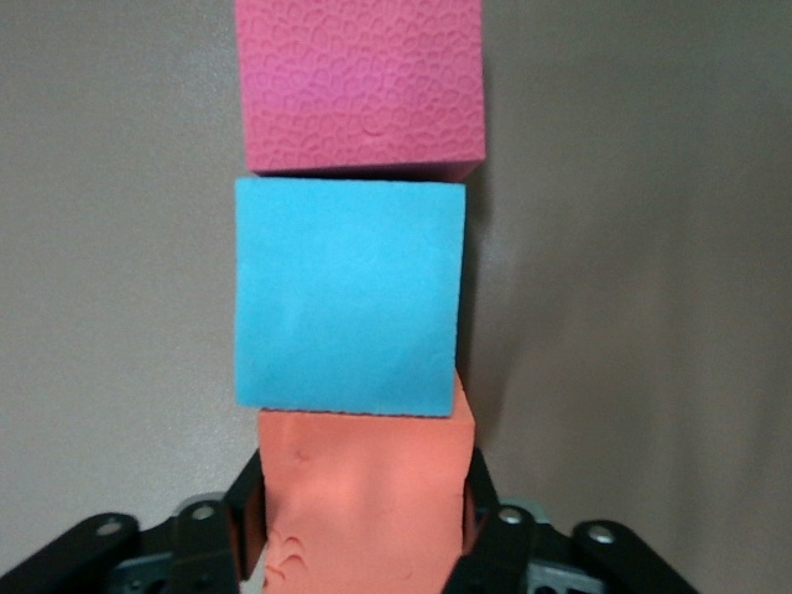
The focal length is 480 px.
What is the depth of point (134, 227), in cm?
17.4
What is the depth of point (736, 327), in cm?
19.0
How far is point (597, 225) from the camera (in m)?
0.182
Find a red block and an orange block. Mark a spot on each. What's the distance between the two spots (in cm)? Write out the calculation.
Red block: pixel (359, 82), depth ≈ 11.5 cm
Orange block: pixel (366, 495), depth ≈ 12.9 cm
Offset in the image plane ≈ 10.5 cm
Depth offset = 12.9 − 11.5 = 1.4 cm
Straight-line distance = √(offset in the image plane² + depth offset²) = √(10.5² + 1.4²) = 10.6 cm
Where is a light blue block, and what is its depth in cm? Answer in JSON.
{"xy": [349, 297], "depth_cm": 12.3}
